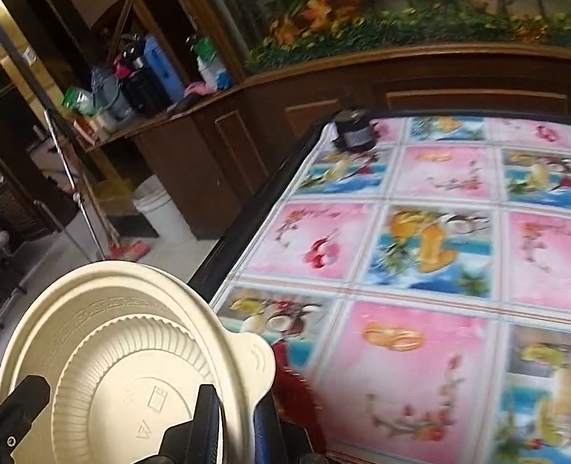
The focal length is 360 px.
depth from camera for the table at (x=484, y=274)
0.300 metres
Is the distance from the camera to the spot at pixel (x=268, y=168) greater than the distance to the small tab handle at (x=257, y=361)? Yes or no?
yes
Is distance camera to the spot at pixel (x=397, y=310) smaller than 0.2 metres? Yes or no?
no
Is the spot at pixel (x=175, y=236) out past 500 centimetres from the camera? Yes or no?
no
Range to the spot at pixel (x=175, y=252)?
1.977 metres
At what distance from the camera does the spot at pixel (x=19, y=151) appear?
2.862 metres
